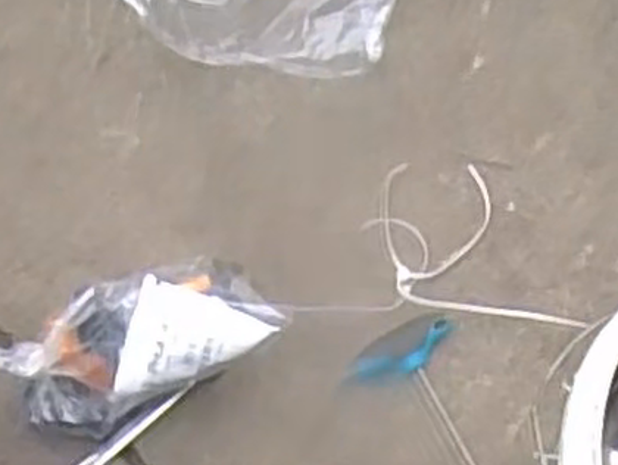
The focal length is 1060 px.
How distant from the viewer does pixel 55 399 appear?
2.508ft

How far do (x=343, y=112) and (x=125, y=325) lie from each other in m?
0.293

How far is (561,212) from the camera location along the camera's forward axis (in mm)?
878

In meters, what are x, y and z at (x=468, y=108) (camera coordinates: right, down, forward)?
(0.139, -0.109, 0.919)

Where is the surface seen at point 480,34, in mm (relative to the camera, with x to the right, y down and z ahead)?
(155, -179, 951)

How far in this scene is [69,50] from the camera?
94.3 cm

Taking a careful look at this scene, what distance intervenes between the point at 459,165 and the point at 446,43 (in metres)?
0.125

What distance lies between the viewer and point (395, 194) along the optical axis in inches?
34.93

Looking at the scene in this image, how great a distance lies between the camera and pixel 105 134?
907 mm

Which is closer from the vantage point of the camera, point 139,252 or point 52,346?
point 52,346

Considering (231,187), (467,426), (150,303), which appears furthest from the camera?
(231,187)

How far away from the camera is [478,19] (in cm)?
95.9

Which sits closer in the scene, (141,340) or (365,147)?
(141,340)

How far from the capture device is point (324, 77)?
3.039 ft

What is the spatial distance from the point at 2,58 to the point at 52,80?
0.053 meters

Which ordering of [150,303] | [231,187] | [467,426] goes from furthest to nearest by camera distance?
[231,187] → [467,426] → [150,303]

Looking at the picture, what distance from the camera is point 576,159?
0.898m

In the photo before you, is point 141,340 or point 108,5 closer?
point 141,340

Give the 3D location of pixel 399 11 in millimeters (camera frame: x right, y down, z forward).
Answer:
(83, -203, 961)

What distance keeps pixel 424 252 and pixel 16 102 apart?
1.238ft

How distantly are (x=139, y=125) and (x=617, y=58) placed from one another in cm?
43.1

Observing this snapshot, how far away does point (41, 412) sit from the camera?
76.2cm

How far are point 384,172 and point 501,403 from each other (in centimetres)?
21.7
